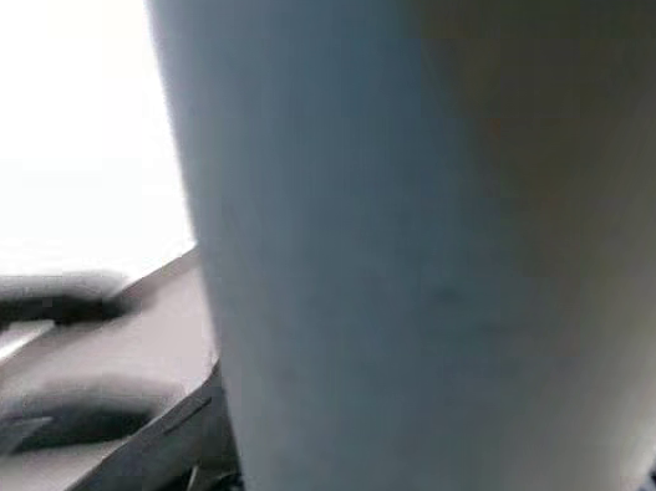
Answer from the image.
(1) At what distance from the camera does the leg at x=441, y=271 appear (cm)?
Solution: 4.3
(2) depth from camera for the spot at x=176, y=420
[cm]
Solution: 7.0
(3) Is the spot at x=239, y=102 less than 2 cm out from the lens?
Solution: No
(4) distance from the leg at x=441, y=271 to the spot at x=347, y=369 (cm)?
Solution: 1.5
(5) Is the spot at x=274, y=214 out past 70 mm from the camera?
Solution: No
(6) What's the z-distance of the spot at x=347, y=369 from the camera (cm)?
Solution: 5.0
